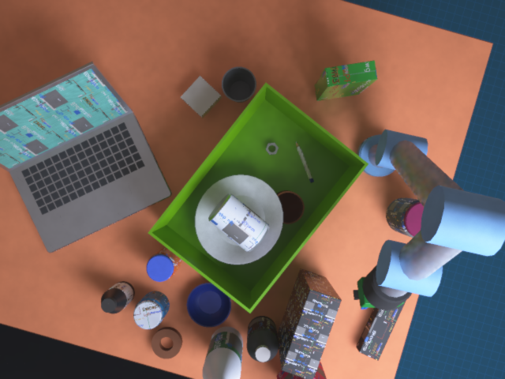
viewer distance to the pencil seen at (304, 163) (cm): 117.0
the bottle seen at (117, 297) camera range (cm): 109.3
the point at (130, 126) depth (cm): 117.1
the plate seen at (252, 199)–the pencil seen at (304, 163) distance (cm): 15.2
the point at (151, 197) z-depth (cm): 117.5
